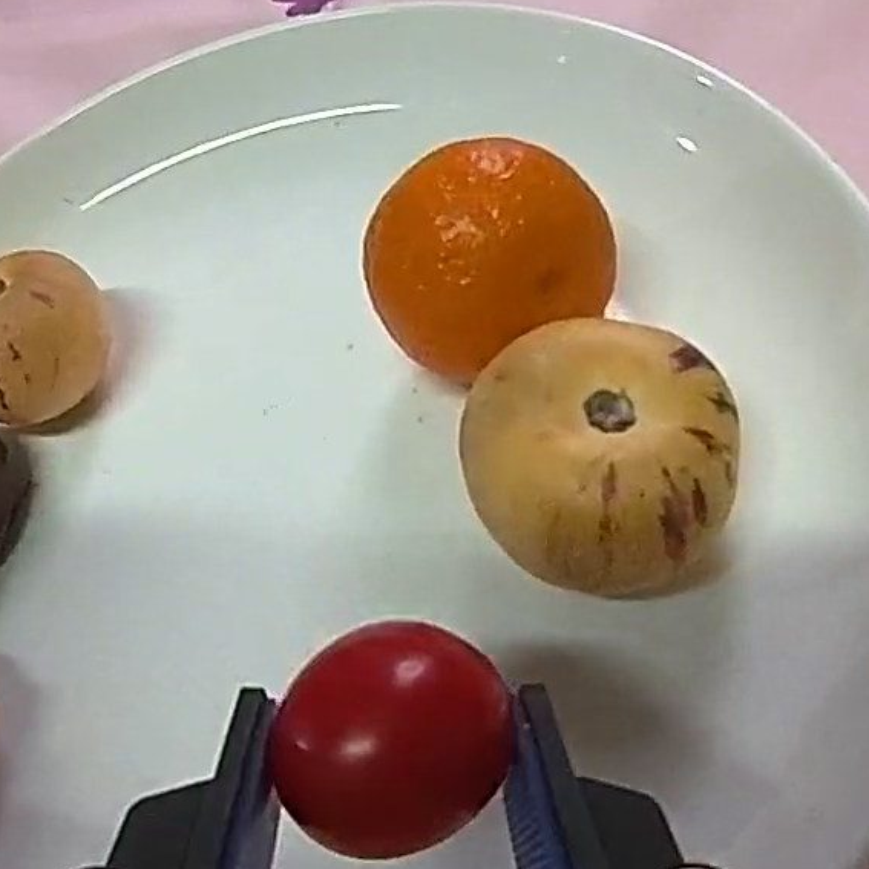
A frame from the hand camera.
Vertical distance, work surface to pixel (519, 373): 1.3 inches.
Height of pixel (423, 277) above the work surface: 1.3 inches.
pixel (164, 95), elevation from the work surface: 0.8 inches.
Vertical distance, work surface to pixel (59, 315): 1.1 inches.
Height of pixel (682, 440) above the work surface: 1.2 inches.
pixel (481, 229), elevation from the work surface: 1.5 inches.
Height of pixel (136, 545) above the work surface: 0.0 inches.
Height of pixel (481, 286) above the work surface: 1.3 inches.
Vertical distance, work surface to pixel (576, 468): 1.3 inches.
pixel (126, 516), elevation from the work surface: 0.0 inches.
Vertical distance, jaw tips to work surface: 1.3 inches.
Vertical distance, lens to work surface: 6.3 inches.
